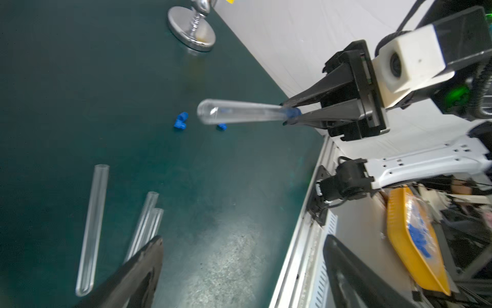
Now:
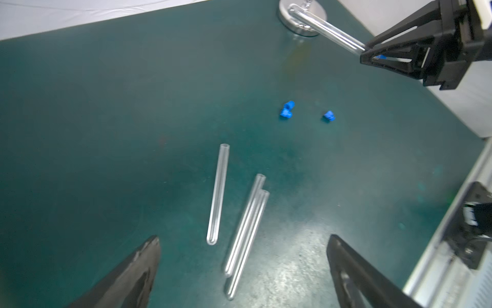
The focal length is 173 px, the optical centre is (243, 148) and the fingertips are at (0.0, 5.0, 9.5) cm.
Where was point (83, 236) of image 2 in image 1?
out of view
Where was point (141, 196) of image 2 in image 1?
out of view
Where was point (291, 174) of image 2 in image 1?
[188, 185]
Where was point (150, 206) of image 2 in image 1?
out of view
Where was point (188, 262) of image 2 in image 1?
out of view
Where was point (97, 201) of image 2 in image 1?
out of view
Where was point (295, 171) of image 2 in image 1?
[193, 181]
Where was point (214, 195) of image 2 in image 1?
[87, 230]
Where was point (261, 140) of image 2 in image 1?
[153, 154]
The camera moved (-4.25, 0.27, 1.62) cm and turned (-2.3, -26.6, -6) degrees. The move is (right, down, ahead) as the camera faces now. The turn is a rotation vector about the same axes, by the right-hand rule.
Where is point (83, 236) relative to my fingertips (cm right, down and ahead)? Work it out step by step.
Same point in image 1: out of view, so can't triangulate
Depth by eye ≈ 23.4 cm
Right of the camera ≈ -21.6 cm
Down from the camera ≈ 11.2 cm
Offset = (right, down, depth) − fingertips = (-21.6, 11.2, 23.4) − (0.0, 5.0, 9.5) = (-21.6, 6.2, 13.9) cm
Between the fingers? no
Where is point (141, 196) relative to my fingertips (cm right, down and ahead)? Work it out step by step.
Same point in image 1: out of view, so can't triangulate
Depth by eye ≈ 26.5 cm
Right of the camera ≈ -15.6 cm
Down from the camera ≈ 7.0 cm
Offset = (right, down, depth) − fingertips = (-15.6, 7.0, 26.5) − (0.0, 5.0, 9.5) = (-15.6, 2.0, 17.0) cm
Between the fingers? no
